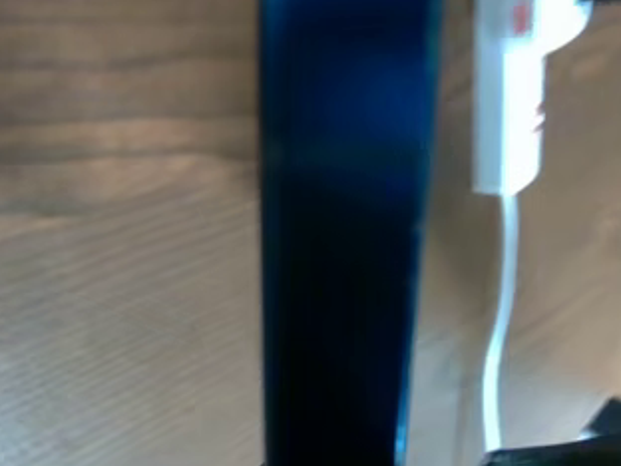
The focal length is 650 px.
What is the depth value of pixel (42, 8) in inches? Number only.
8.9
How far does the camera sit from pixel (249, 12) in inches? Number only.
11.6
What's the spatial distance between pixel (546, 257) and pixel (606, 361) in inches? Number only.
12.1
